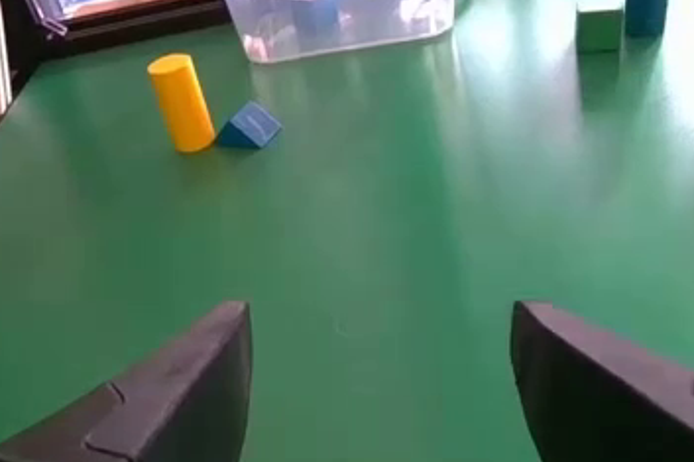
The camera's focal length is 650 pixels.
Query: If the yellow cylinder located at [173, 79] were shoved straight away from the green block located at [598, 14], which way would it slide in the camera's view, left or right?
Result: left
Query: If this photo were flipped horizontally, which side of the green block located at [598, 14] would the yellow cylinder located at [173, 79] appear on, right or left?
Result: right
